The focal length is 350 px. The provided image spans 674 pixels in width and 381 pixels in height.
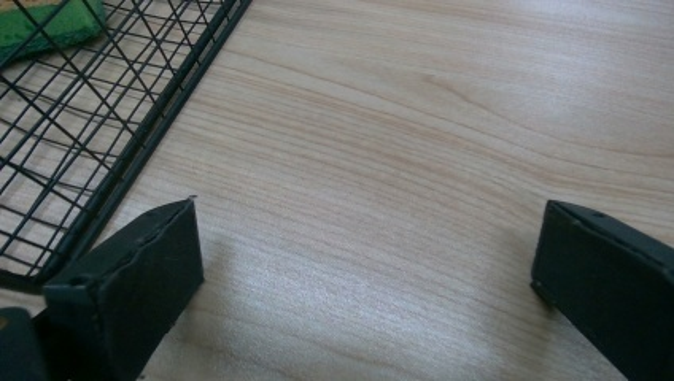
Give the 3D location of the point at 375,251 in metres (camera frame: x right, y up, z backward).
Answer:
(0.011, -0.018, -0.099)

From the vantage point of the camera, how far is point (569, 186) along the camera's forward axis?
10.9cm

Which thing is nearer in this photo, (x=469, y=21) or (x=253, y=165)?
(x=253, y=165)

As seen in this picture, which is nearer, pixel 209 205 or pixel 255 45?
pixel 209 205

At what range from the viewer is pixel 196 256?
0.260 feet

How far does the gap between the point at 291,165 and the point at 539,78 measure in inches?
3.92

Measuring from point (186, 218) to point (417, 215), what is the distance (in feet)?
0.21

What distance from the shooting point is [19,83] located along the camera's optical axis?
126 mm

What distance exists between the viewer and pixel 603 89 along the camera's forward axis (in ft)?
0.42

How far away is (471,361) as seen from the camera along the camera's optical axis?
8.6 centimetres

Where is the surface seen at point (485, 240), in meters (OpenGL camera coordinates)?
(0.043, -0.015, -0.100)

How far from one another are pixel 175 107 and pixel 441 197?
95 mm

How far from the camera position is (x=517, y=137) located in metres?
0.12

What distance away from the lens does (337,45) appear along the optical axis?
13.7cm

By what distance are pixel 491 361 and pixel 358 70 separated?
0.10 meters

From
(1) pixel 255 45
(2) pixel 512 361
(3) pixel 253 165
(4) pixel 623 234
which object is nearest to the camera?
(4) pixel 623 234

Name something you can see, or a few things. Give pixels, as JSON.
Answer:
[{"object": "green underside", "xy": [56, 24]}]

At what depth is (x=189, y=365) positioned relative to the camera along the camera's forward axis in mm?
85
